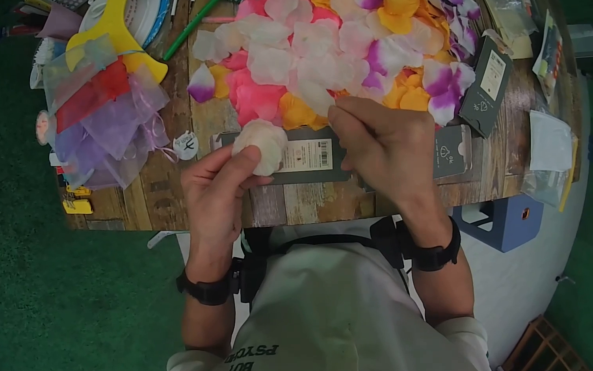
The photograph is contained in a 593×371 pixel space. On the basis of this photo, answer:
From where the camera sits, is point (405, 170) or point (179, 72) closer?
point (405, 170)

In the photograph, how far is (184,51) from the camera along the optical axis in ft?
0.862

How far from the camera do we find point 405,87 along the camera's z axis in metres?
0.246

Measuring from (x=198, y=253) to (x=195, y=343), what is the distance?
0.154 m

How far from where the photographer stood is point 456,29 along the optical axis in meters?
0.195

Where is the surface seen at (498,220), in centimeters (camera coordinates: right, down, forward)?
(72.6, 12.9, 64.1)

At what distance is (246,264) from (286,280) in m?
0.066

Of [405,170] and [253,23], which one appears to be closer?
[405,170]

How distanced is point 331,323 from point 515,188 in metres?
0.373

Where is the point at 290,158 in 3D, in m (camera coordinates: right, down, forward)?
(-0.006, -0.031, 0.276)

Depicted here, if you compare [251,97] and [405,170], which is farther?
[251,97]

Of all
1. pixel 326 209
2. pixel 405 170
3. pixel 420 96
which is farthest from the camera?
pixel 326 209

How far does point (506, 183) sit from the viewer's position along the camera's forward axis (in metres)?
0.289

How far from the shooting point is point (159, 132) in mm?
276

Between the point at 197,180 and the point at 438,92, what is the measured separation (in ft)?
0.947

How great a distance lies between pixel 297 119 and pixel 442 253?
209 mm

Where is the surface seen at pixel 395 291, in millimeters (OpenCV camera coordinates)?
(131, 143, 282)

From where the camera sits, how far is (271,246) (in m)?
0.411

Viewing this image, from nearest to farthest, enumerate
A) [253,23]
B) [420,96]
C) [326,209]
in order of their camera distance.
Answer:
[253,23], [420,96], [326,209]

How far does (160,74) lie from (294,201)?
24.6 cm

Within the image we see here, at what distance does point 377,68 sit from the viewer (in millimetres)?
229

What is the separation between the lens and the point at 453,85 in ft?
0.778

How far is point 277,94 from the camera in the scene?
24.9cm
